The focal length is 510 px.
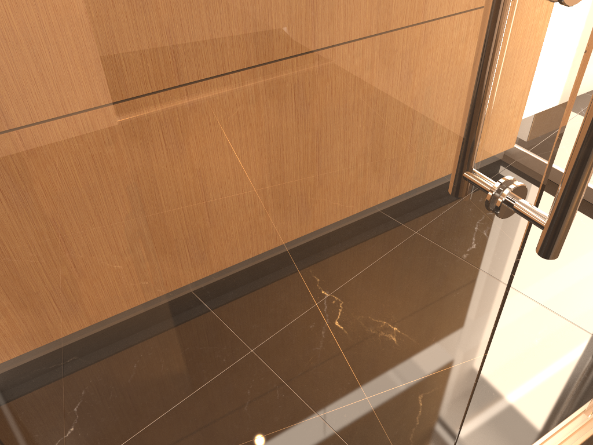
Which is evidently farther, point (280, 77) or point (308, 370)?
point (308, 370)

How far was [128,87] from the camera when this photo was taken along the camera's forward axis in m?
0.30

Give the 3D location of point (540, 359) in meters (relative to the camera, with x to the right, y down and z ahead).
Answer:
(0.90, 0.51, 1.89)

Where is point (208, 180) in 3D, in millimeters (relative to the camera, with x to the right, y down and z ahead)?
(-62, -29, 361)

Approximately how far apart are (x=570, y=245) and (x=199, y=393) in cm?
231

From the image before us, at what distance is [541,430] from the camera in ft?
5.53

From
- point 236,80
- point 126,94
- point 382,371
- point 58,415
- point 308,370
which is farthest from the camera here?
point 382,371

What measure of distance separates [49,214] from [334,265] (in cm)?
26

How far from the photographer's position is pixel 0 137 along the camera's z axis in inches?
10.8

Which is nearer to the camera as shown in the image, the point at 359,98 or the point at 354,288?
the point at 359,98

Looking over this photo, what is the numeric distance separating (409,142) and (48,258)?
0.30 m

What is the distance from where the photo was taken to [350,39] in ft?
1.18

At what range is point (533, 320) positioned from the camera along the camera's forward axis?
2.04m

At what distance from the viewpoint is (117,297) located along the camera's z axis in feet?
1.23

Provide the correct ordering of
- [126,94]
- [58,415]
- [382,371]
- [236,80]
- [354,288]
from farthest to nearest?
[382,371]
[354,288]
[58,415]
[236,80]
[126,94]

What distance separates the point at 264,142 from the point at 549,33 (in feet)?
0.99

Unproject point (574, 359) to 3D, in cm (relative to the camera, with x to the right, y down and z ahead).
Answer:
(102, 50, 189)

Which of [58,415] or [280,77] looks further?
[58,415]

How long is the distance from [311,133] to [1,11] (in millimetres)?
211

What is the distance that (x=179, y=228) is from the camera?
1.22 feet

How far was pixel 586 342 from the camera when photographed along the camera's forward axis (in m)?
1.95

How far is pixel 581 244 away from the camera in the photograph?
7.77ft

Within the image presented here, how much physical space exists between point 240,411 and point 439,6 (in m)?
0.43
